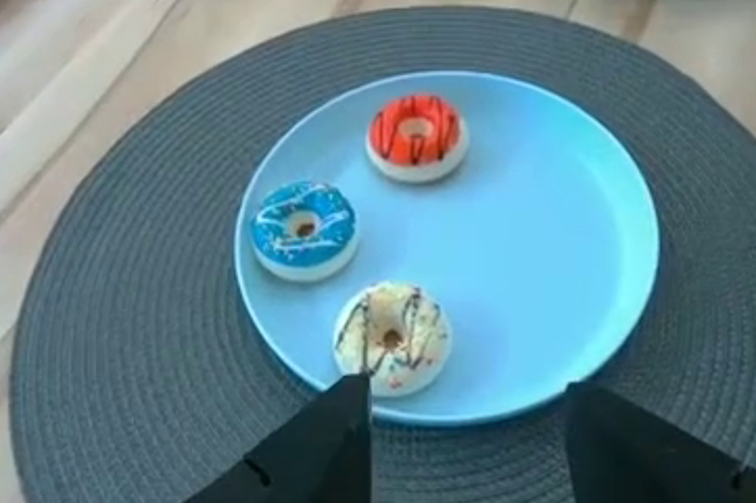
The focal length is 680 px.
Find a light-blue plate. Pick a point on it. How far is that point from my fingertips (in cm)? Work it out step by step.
Where the fingertips would meet: at (478, 409), depth ≈ 11.0 cm
Light-blue plate: at (523, 241), depth ≈ 30.8 cm
Ahead = object depth - fingertip depth = 30.8 - 11.0 = 19.8 cm
Right of the fingertips ≈ 3.9 cm
Down from the fingertips ≈ -4.2 cm
Distance = sqrt(ahead^2 + right^2 + down^2) = sqrt(19.8^2 + 3.9^2 + (-4.2)^2) = 20.6 cm
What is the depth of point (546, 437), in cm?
26.3
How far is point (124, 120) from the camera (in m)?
0.357
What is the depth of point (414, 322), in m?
0.270
